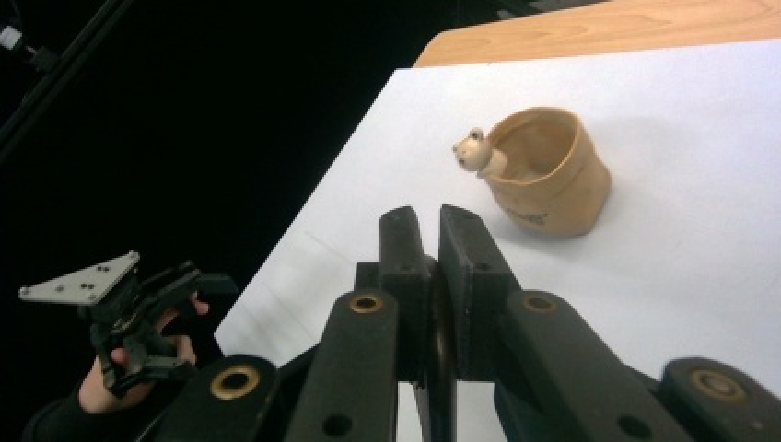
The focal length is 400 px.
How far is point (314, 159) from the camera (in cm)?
129.6
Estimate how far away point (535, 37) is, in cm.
50.0
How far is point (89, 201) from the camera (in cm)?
99.2
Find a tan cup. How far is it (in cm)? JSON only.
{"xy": [551, 188], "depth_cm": 26.5}
